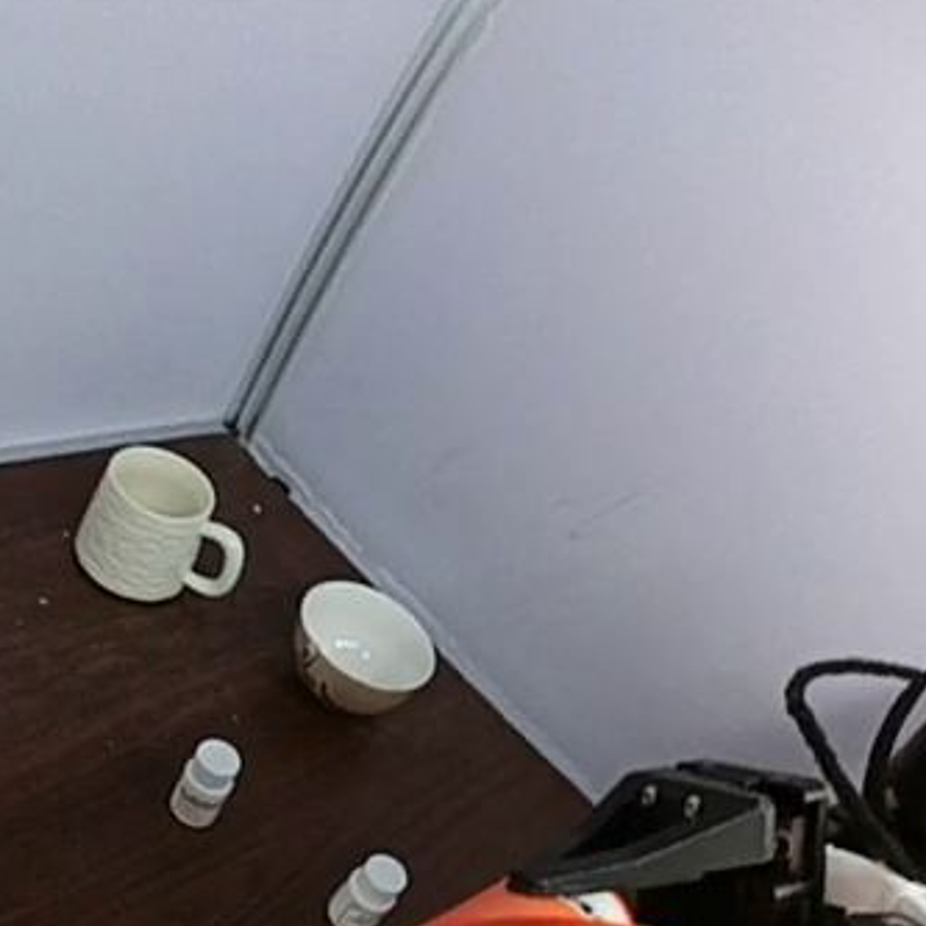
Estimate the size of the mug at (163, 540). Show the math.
True size ≈ 11.7 cm
Edges: (134, 600), (199, 470)
Apparent size = √((199 - 134)² + (600 - 470)²) = 145 px
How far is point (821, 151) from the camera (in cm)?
68.9
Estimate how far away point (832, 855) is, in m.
0.296
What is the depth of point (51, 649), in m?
0.616
